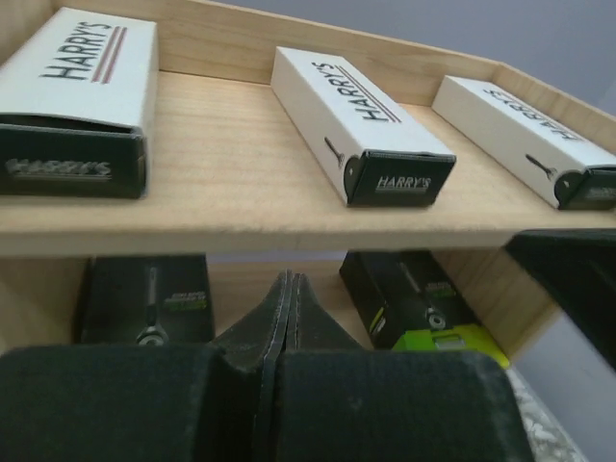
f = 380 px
Nearer to camera: the surface at (141, 238), or the surface at (529, 430)? -> Going with the surface at (141, 238).
Distance of the surface at (18, 49) from camera < 5.4in? True or false? -> False
Checking: how far is the surface at (95, 128) from my camera right now? -> Close to 5.4in.
what's the gap in depth from the surface at (340, 423) to the surface at (372, 49) -> 11.3in, approximately.
Depth of the surface at (549, 95) from the viewer? -> The depth is 12.3in.
How far do you reckon the surface at (340, 423) is from the surface at (18, 49)? -> Roughly 9.1in in a straight line.
If you stretched a string from the surface at (529, 430) straight to the surface at (95, 128), how long would it be? -> Approximately 28.8in.
Please estimate how far the surface at (549, 95) lies from the surface at (372, 49). -> My estimate is 6.0in.
